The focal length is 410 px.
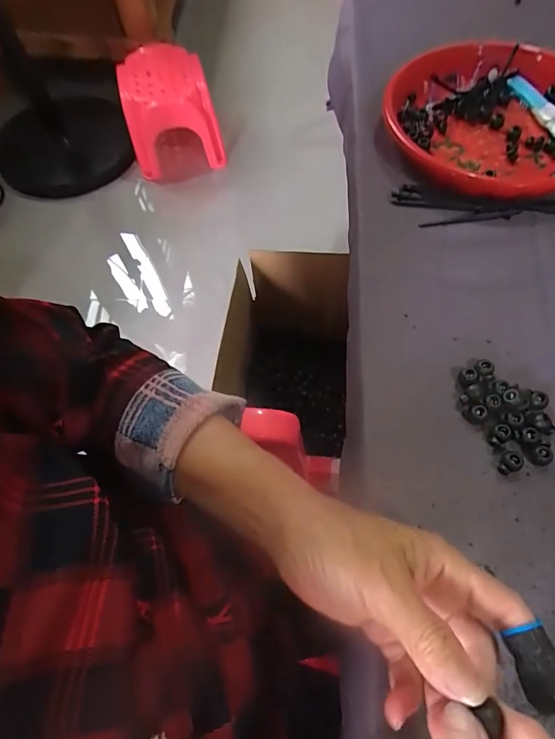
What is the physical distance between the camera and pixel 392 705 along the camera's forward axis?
18.2 centimetres

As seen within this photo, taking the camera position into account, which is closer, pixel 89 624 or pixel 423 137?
pixel 89 624

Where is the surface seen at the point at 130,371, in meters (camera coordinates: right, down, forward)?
(-0.102, 0.004, 0.297)

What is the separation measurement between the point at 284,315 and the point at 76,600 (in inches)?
28.76

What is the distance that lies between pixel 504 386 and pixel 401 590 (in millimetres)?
220

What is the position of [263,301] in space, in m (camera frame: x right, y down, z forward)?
(-0.025, -0.132, 0.857)

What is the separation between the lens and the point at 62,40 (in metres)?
1.36

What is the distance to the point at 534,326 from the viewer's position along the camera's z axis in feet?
1.19

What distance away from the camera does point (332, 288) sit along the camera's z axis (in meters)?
0.79

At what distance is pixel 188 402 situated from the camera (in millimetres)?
278

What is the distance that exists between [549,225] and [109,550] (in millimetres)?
499

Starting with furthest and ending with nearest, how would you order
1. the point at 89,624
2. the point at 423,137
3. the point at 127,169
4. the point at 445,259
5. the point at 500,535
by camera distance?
the point at 127,169 → the point at 423,137 → the point at 445,259 → the point at 500,535 → the point at 89,624

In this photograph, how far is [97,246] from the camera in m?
1.42

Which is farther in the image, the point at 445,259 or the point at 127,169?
the point at 127,169

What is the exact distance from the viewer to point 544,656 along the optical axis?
165 mm

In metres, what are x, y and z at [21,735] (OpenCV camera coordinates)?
(-0.098, 0.142, 0.152)

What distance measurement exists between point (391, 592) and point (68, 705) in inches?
5.75

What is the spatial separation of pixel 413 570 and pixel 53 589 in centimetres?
16.5

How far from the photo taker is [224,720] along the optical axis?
0.22 metres

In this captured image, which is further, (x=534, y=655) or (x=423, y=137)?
(x=423, y=137)

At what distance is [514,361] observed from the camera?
0.35 metres

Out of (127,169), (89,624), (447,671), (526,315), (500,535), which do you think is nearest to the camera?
(447,671)

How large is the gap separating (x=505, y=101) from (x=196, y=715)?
2.273 ft
